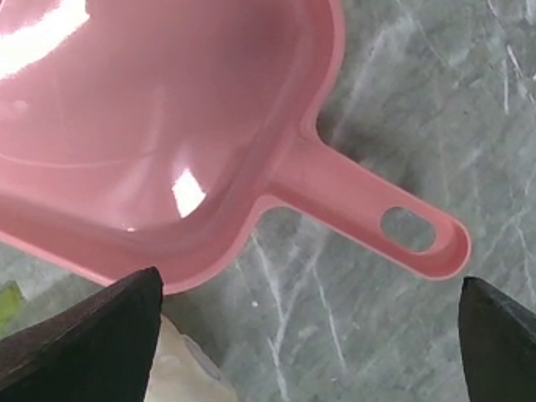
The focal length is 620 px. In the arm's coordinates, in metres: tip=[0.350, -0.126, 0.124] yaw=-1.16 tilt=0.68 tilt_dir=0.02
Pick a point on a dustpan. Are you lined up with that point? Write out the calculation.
Dustpan: pixel (123, 76)
Where the gripper would land, going straight down: (253, 208)
Error right in the picture ≈ -0.043 m
Error up in the picture ≈ 0.046 m
Picture right, in the arm's axes = (cos(yaw), sin(yaw)) = (cos(-1.16), sin(-1.16)) = (0.399, -0.917)
Picture up, in the arm's axes = (-sin(yaw), cos(yaw)) = (0.917, 0.399)
Move = error right · picture right + error up · picture up = -0.043 · (0.399, -0.917) + 0.046 · (0.917, 0.399) = (0.025, 0.058) m
Target = tip + move = (0.350, -0.126) + (0.025, 0.058) = (0.375, -0.068) m
Distance to move = √(0.025² + 0.058²) = 0.063 m
Lined up (within 0.02 m)? 0.063 ≥ 0.02, so no
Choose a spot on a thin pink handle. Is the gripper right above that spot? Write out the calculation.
Thin pink handle: pixel (320, 183)
Where the gripper would land, going straight down: (253, 208)
Error right in the picture ≈ 0.024 m
Error up in the picture ≈ 0.008 m
Picture right, in the arm's axes = (cos(yaw), sin(yaw)) = (cos(-1.16), sin(-1.16)) = (0.399, -0.917)
Picture up, in the arm's axes = (-sin(yaw), cos(yaw)) = (0.917, 0.399)
Move = error right · picture right + error up · picture up = 0.024 · (0.399, -0.917) + 0.008 · (0.917, 0.399) = (0.017, -0.019) m
Target = tip + move = (0.350, -0.126) + (0.017, -0.019) = (0.367, -0.145) m
Distance to move = √(0.017² + (-0.019)²) = 0.025 m
Lined up (within 0.02 m)? 0.025 ≥ 0.02, so no
